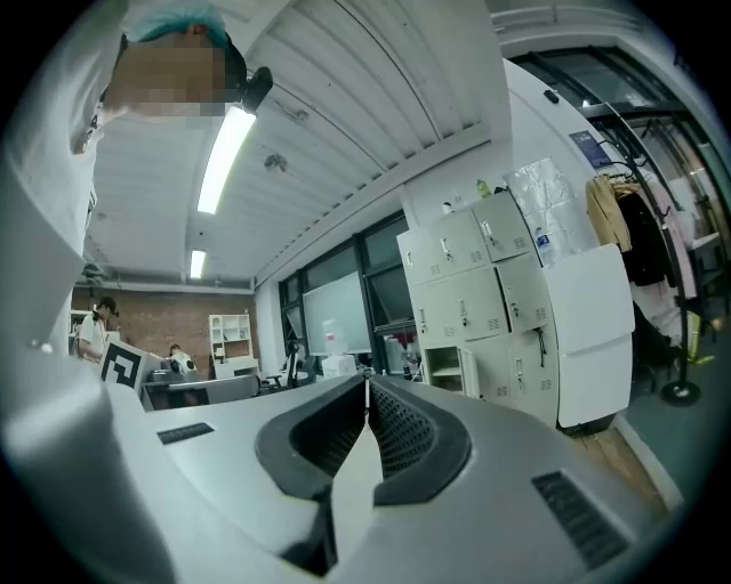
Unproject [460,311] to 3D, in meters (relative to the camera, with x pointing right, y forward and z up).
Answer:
(0.621, 1.075, -0.134)

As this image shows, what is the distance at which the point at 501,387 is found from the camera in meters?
0.866

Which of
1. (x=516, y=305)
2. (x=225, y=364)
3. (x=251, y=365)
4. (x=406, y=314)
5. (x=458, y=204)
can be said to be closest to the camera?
(x=516, y=305)

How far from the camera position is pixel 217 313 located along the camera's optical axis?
11.171 ft

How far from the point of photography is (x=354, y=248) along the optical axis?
2.576 metres

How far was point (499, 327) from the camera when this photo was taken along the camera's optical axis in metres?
0.921

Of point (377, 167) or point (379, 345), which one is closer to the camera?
point (377, 167)

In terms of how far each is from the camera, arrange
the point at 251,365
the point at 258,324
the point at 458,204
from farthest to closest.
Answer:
the point at 258,324
the point at 251,365
the point at 458,204

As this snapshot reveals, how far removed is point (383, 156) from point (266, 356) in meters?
4.621

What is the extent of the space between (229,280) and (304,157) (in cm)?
379.6

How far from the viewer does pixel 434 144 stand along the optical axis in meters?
1.514

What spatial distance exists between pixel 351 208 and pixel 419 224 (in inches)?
40.04

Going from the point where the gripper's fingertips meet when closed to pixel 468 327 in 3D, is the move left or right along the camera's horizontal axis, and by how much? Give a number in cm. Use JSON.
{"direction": "right", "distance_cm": 67.0}

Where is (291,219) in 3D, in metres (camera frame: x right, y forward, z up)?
(-1.154, 2.407, 1.104)

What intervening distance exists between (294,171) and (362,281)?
5.322 ft

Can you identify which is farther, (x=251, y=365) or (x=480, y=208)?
(x=251, y=365)

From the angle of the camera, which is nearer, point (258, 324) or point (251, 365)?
point (251, 365)

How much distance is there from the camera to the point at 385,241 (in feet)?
8.062

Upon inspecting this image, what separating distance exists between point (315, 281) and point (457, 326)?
2829 millimetres

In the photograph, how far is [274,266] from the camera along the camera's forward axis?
11.570 feet

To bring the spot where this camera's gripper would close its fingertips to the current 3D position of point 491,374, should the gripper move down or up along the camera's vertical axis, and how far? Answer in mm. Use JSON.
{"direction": "down", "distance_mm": 481}

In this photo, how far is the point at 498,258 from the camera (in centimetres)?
93.0

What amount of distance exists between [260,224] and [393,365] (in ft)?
9.357

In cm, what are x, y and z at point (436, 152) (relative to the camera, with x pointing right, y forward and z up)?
(75.6, 152.4, 153.3)

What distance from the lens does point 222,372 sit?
112.74 inches

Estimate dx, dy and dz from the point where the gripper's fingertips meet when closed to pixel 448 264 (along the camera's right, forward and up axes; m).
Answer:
(0.571, 1.038, 0.249)

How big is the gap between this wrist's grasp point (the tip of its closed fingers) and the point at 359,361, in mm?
2832
